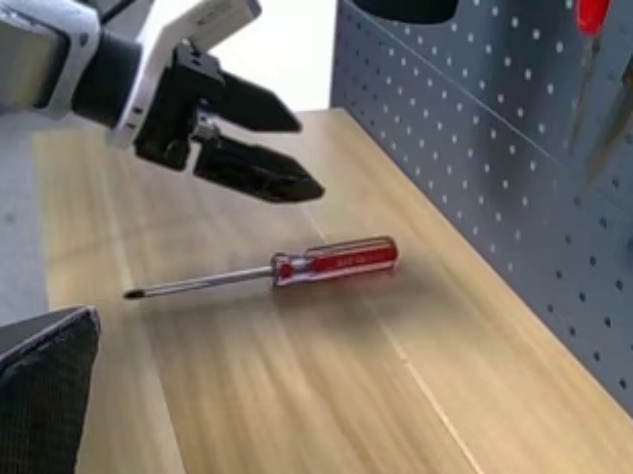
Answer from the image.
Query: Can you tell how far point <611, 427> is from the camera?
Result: 43.3 centimetres
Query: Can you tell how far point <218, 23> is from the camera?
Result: 42.1 centimetres
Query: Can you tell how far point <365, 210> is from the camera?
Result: 62.7 centimetres
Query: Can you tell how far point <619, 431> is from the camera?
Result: 43.0 centimetres
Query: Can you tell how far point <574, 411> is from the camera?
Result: 44.2 centimetres
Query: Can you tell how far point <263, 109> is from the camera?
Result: 46.8 centimetres
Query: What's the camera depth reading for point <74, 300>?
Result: 50.9 centimetres
